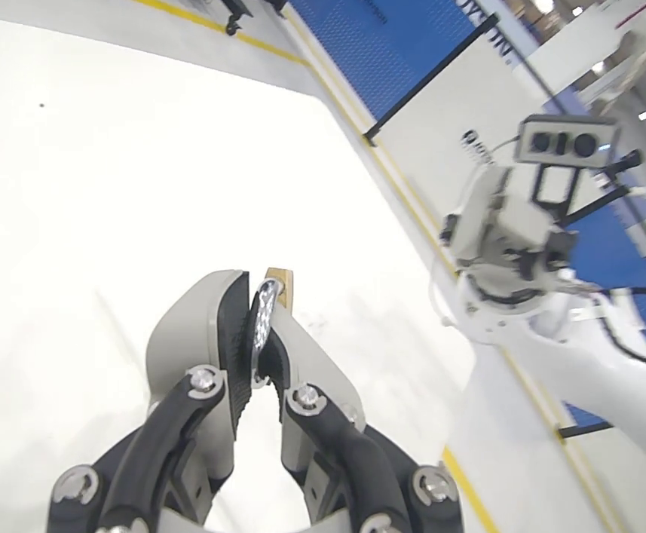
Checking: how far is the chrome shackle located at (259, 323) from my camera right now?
It's 11.9 cm away.
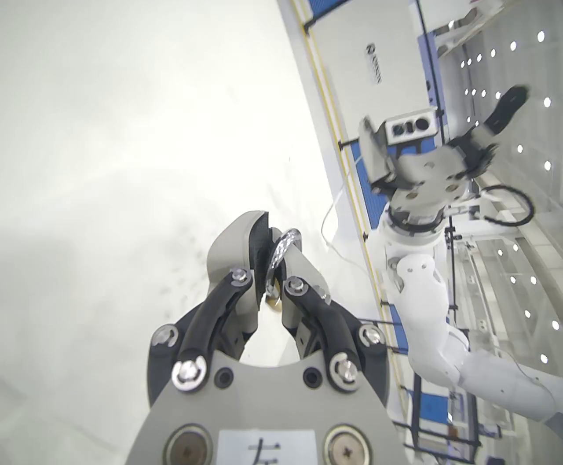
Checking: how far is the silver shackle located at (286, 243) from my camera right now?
It's 11.8 cm away.
